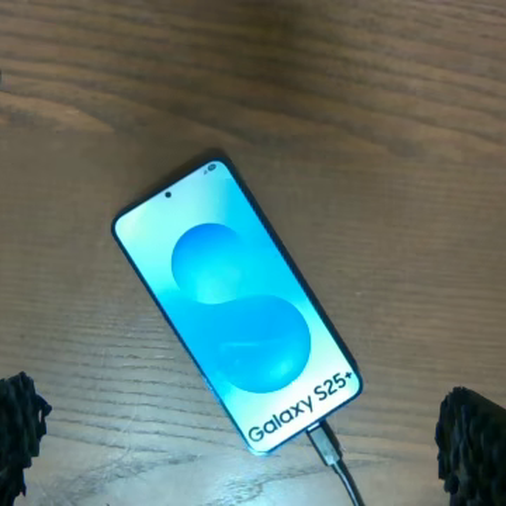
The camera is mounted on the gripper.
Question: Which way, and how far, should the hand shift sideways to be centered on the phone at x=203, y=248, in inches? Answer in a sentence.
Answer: The side offset from the fingertips to the phone at x=203, y=248 works out to 0.8 inches to the left.

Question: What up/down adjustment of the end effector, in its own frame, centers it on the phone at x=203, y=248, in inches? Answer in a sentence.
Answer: For the arm to point straight at the phone at x=203, y=248, its up/down shift in the gripper's frame is 1.4 inches down.

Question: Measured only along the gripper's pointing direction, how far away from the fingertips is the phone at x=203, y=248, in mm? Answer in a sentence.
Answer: Depth-wise, along the approach, the phone at x=203, y=248 lies in front of the fingers by 156 millimeters.

